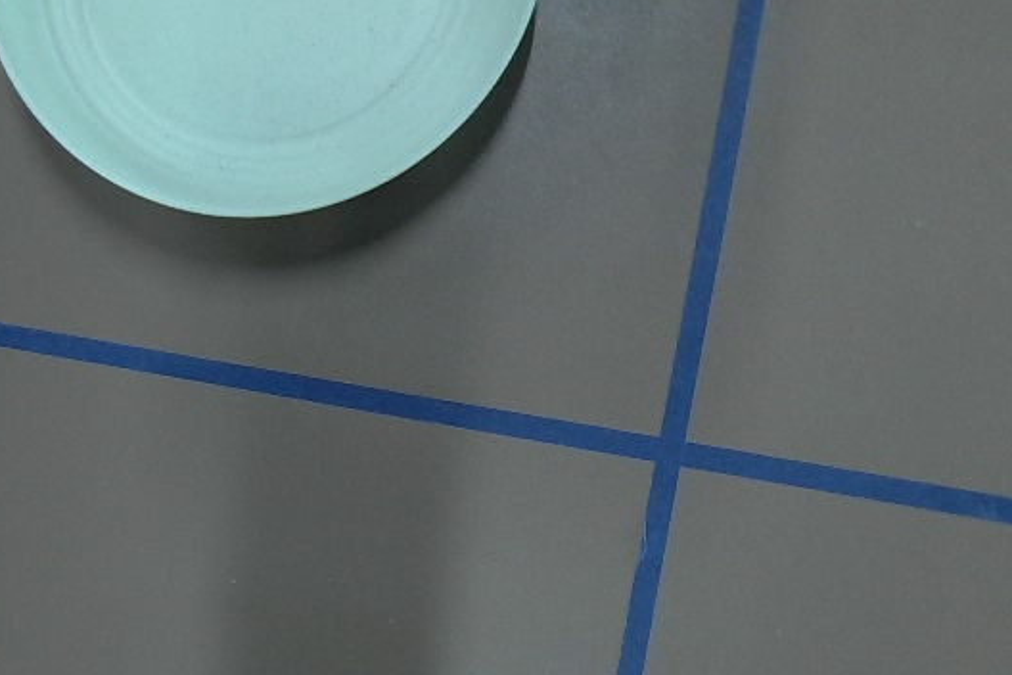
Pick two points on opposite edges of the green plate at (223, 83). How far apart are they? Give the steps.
Real span ≈ 19.3 cm
Edge pixels: (14, 85), (491, 85)
Span in pixels = 491 − 14 = 477 px
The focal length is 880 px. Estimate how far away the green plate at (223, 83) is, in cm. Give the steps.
Distance = focal length × real span / span in pixels = 880 × 19.3 / 477 = 35.6 cm
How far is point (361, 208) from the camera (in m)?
0.375
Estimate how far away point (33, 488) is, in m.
0.390
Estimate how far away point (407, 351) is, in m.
0.373
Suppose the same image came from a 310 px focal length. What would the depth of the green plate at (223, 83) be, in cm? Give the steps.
Distance = focal length × real span / span in pixels = 310 × 19.3 / 477 = 12.5 cm
